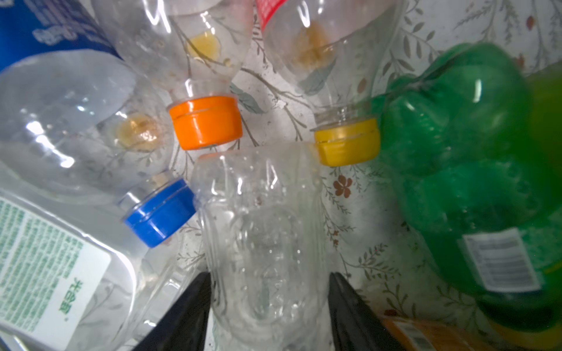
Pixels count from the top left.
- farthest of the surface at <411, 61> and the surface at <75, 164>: surface at <411, 61>
